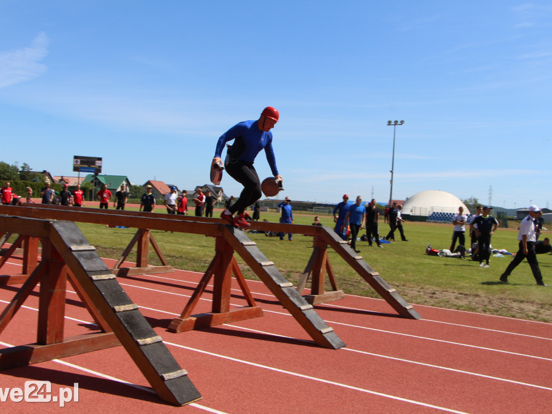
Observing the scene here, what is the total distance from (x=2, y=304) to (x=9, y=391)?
3497 millimetres

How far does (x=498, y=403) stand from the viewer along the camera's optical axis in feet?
13.0

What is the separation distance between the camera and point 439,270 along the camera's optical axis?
1268 centimetres

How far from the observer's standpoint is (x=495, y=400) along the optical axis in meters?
4.02

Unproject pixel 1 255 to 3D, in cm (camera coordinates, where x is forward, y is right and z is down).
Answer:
(1181, -699, 125)

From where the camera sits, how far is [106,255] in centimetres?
1253

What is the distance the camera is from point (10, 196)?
19723 millimetres

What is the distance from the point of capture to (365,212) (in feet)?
57.4

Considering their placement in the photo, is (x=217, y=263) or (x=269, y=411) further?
(x=217, y=263)

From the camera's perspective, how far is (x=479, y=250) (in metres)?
14.4

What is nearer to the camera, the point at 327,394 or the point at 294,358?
the point at 327,394

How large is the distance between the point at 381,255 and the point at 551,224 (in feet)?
181

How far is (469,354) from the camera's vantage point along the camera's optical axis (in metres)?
5.43

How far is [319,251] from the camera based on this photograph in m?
7.87

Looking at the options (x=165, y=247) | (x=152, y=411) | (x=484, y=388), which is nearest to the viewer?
(x=152, y=411)

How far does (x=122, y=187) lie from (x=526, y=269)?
17.0 meters

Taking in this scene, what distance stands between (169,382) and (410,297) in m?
6.36

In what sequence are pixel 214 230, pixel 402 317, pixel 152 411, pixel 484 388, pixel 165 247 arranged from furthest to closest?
pixel 165 247 → pixel 402 317 → pixel 214 230 → pixel 484 388 → pixel 152 411

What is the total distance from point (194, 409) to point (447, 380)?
98.4 inches

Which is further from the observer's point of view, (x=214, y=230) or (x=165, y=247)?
(x=165, y=247)

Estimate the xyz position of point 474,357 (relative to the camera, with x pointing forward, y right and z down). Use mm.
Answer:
(5316, 2298, 1747)

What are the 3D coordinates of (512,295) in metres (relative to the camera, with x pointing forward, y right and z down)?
(9.41, 4.84, 1.82)

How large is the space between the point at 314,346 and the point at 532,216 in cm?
797
